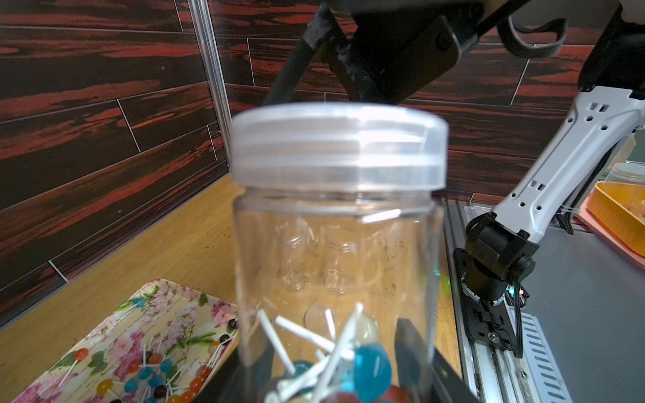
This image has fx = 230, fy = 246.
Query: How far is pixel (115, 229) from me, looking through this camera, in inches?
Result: about 19.7 inches
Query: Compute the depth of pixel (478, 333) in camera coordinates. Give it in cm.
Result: about 36.5 centimetres
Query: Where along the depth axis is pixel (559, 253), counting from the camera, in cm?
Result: about 51.8 centimetres
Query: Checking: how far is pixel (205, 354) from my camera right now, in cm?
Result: about 33.3 centimetres
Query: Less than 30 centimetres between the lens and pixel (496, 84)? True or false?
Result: false
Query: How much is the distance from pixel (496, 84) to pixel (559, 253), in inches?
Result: about 15.4 inches
